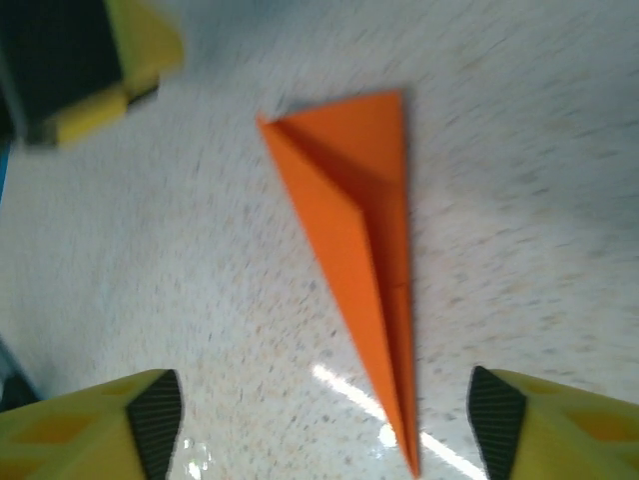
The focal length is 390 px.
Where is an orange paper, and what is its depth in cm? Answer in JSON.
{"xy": [337, 154], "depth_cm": 21.2}
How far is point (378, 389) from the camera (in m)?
0.20
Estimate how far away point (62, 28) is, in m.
0.12
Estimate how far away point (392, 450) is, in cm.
19.6
